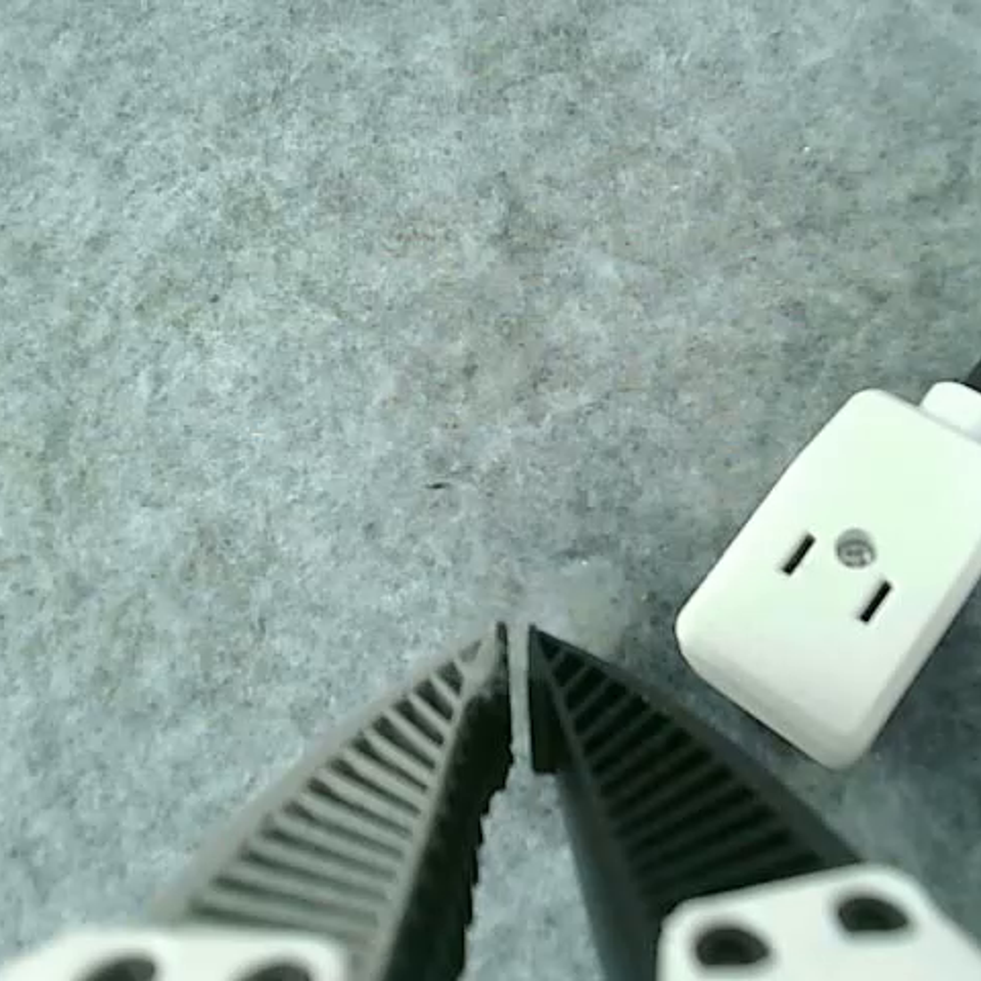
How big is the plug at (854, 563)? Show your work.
Real size ≈ 5.6 cm
Endpoints: (751, 712), (975, 392)
Size in pixels = √((975 − 751)² + (712 − 392)²) = 391 px
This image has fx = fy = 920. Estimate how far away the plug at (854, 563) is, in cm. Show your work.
Distance = focal length × real size ÷ size in pixels = 920 × 5.6 ÷ 391 = 13.2 cm
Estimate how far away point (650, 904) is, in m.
0.08
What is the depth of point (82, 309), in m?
0.20
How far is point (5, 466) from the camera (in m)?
0.19
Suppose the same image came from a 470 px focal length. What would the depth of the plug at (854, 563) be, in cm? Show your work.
Distance = focal length × real size ÷ size in pixels = 470 × 5.6 ÷ 391 = 6.7 cm
